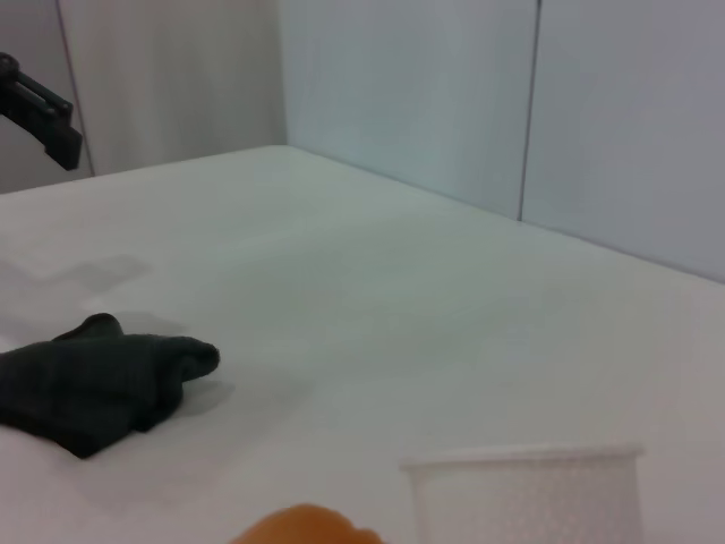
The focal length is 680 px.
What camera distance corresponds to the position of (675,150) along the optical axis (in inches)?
18.44

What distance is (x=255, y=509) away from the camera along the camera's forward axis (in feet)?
0.931

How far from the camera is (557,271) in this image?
49.8cm

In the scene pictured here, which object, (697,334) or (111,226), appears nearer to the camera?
(697,334)

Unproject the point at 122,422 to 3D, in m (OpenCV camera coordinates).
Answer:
(-0.116, 0.070, 0.325)

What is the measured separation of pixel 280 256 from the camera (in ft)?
1.743

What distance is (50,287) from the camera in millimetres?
487

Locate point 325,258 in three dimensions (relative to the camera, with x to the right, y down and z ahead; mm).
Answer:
(-34, -12, 525)

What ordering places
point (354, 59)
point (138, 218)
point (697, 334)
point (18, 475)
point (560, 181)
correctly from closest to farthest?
1. point (18, 475)
2. point (697, 334)
3. point (560, 181)
4. point (138, 218)
5. point (354, 59)

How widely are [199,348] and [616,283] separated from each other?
290 millimetres

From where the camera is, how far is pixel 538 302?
1.488 ft

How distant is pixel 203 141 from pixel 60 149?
3.392 ft

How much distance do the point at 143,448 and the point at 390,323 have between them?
16.8 cm

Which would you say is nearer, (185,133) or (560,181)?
(560,181)

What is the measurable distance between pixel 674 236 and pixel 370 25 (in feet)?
1.180

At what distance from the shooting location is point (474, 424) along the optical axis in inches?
13.16

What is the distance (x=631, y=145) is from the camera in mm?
493

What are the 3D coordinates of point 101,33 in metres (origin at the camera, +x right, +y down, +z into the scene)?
(-0.650, -0.584, 1.680)

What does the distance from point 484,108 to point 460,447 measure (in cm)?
35.5

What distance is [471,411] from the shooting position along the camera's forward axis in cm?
34.3

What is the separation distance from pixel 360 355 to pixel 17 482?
0.591 ft

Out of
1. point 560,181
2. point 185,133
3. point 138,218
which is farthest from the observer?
point 185,133

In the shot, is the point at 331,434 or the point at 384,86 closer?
the point at 331,434
